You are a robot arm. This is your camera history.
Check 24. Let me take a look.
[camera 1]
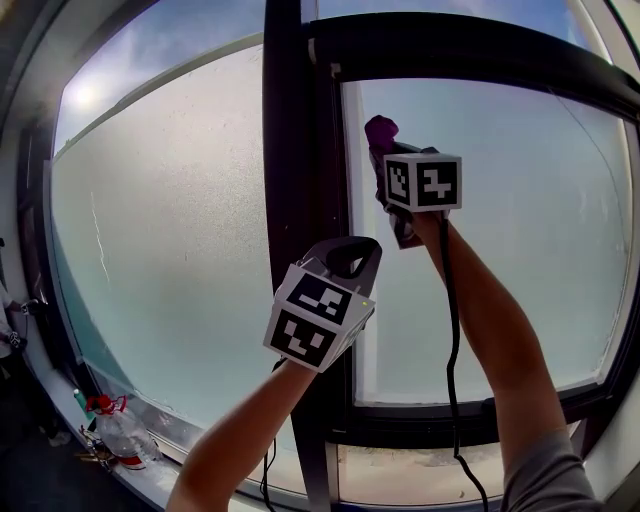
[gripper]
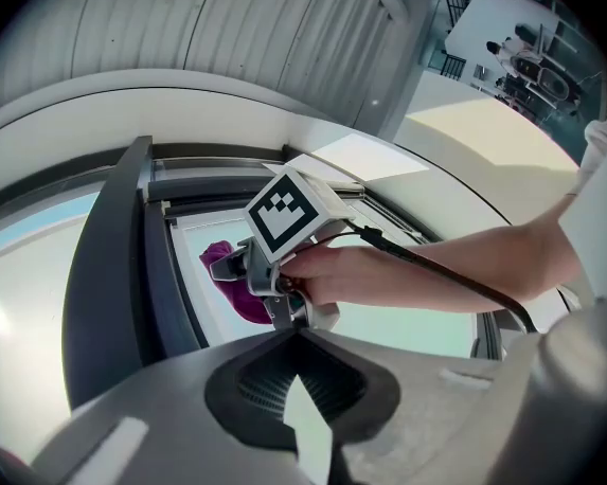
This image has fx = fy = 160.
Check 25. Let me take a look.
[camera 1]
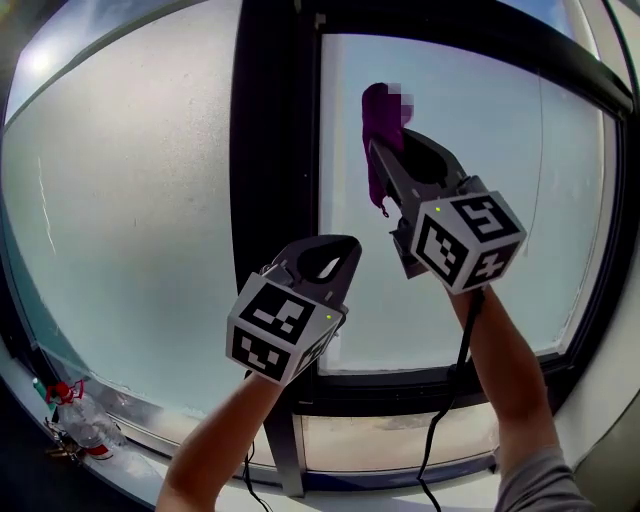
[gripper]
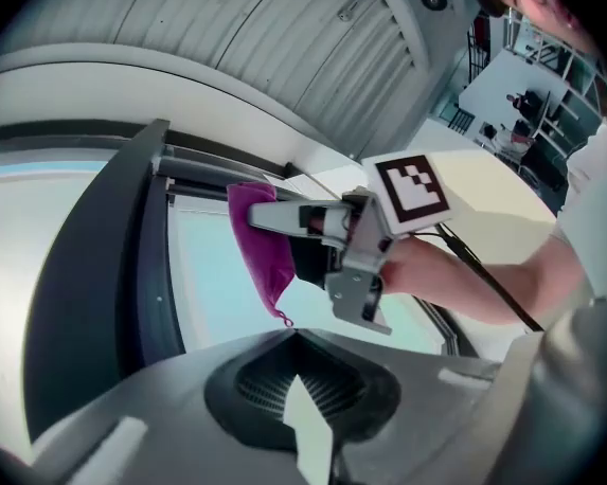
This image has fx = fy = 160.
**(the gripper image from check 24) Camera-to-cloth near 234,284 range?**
Maybe 8.1 in.

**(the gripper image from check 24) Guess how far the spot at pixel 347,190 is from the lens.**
I'd estimate 27.0 in.

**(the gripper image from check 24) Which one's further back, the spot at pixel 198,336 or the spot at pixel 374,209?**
Probably the spot at pixel 374,209.

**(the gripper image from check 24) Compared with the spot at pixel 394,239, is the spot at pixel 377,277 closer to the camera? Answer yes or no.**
yes

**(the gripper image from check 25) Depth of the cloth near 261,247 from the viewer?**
About 6.4 in.

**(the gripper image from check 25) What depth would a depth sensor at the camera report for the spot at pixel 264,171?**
About 46.5 in from the camera.

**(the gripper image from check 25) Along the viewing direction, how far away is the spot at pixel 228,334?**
About 7.8 in.

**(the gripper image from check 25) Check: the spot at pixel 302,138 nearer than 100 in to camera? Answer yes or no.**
yes

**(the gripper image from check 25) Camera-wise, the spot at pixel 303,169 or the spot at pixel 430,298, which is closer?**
Going with the spot at pixel 430,298.

